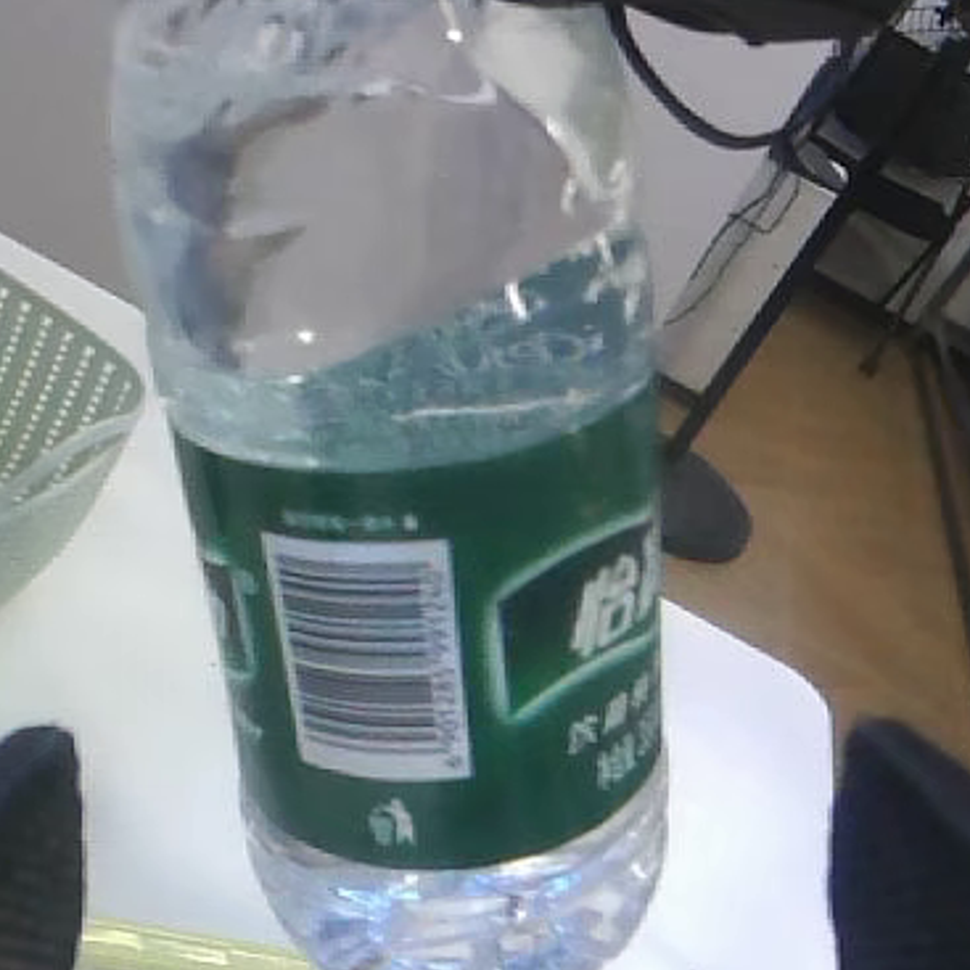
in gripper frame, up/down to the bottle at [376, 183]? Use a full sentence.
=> Looking through the wrist camera, the vertical separation between the gripper's forward line and the bottle at [376, 183] is 0.050m up.
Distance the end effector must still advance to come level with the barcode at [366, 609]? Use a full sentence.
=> The along-axis distance from the fingertips to the barcode at [366, 609] works out to 0.043m.
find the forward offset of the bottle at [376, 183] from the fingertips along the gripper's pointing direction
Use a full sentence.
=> Along the gripper's pointing direction, the bottle at [376, 183] lies ahead of the fingertips by 0.051m.
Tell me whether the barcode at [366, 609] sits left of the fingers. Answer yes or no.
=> Yes.
